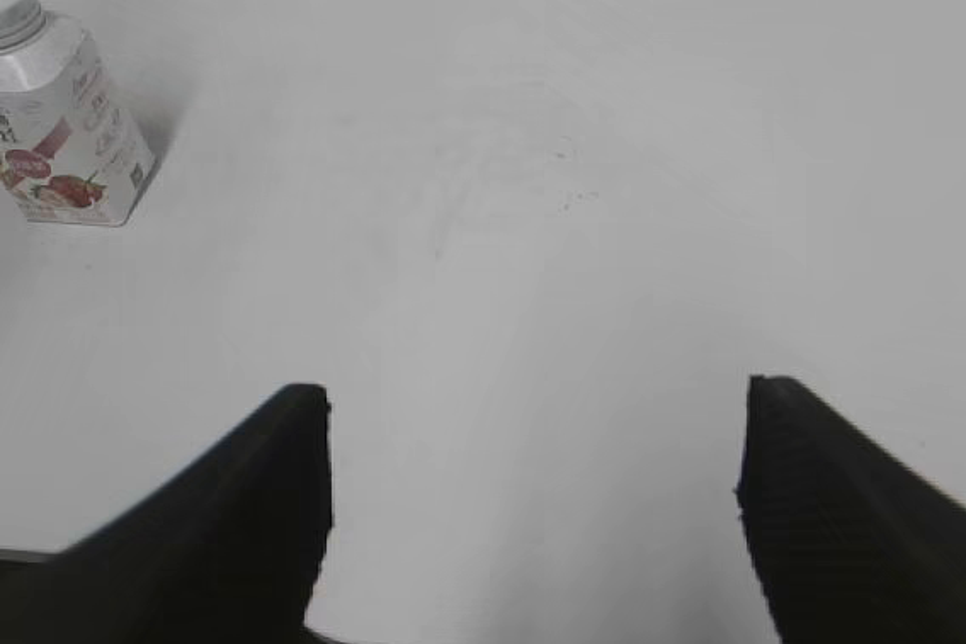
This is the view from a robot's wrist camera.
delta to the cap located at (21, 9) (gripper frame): Left: 21.9 cm / up: 2.5 cm / forward: 28.4 cm.
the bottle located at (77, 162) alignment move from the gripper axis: Left: 21.8 cm / down: 4.9 cm.
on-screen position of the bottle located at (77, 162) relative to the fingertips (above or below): Above.
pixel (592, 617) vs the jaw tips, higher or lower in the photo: Lower.
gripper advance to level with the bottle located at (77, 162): 29.9 cm.
